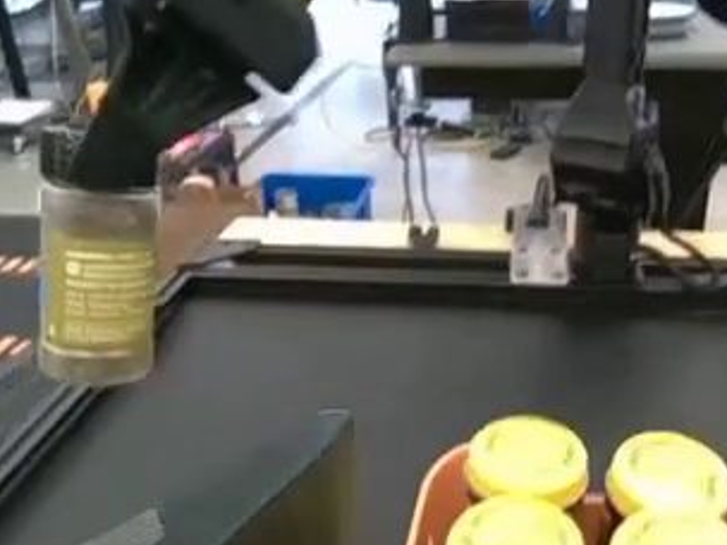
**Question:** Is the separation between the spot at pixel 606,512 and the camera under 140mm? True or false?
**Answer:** False.

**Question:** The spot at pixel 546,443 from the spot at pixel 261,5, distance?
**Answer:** About 193mm apart.

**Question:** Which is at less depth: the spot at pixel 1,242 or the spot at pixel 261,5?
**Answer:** the spot at pixel 261,5

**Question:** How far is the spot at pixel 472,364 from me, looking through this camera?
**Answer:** 574mm, roughly.

